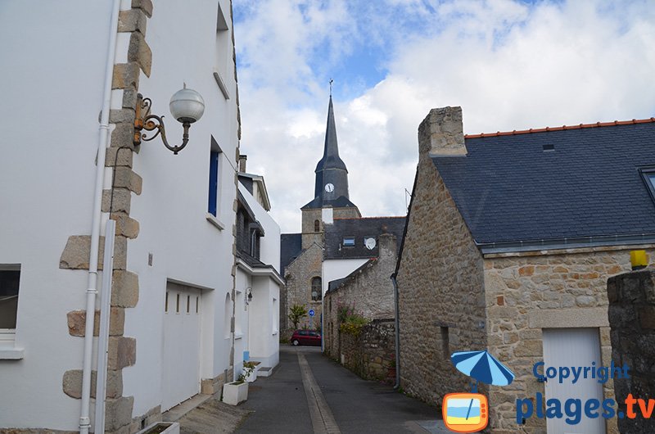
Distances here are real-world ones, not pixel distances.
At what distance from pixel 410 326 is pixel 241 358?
4.03m

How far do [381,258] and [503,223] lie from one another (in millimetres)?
19126

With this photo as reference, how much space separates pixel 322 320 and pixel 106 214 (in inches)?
1133

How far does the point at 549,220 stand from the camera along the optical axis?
8.48 metres

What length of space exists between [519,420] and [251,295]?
34.8 ft

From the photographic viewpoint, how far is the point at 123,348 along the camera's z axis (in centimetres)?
493

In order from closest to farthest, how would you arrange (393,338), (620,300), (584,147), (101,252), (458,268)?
(620,300), (101,252), (458,268), (584,147), (393,338)

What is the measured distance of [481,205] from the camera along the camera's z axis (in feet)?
29.7

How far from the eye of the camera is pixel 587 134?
11.3 metres

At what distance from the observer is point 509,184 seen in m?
9.71

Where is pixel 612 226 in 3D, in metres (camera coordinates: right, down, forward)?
(4.42, 0.15, 8.18)

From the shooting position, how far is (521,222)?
8.51m

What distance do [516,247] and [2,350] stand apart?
6579 mm

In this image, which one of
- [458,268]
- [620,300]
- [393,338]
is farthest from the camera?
[393,338]

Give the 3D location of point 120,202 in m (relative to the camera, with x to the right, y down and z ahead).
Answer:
(-1.94, -0.13, 4.97)

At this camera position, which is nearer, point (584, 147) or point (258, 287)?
point (584, 147)

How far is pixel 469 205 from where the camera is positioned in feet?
29.6

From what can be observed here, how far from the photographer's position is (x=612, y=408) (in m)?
7.63

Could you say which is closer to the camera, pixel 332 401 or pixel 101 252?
pixel 101 252

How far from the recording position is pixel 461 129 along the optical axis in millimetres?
10969

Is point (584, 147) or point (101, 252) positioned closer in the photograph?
point (101, 252)

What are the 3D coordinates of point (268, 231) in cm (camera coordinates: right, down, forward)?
(-294, 72, 2653)

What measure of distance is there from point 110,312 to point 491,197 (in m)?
6.69
